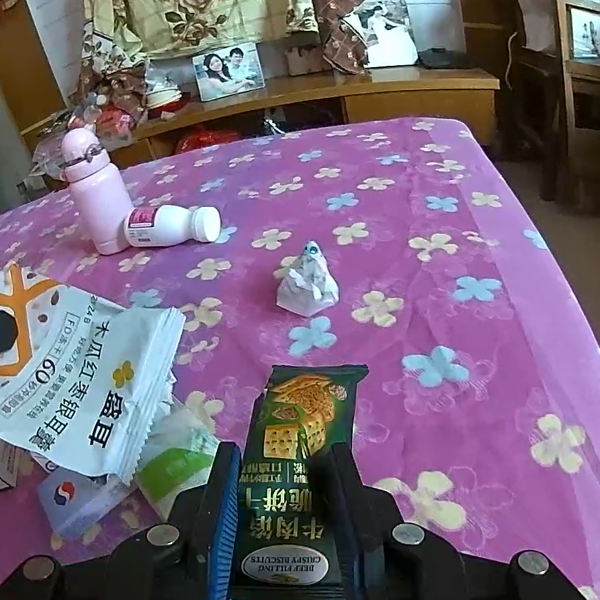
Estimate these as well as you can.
> which way does the round logo need to move to get to the crumpled white paper at pixel (306, 285)? left or right?
right
> Would getting the green biscuit wrapper to the crumpled white paper at pixel (306, 285) involve moving it closer to the camera or farther from the camera?
farther
> Pretend the robot grabs the green biscuit wrapper and brings it to the round logo. Does the gripper carry it left or right in the frame?
left
> To end up at the green biscuit wrapper, does the round logo have to move farther from the camera or closer to it?
closer
> When the round logo is moved to the crumpled white paper at pixel (306, 285), is the motion up or down in the image?
up
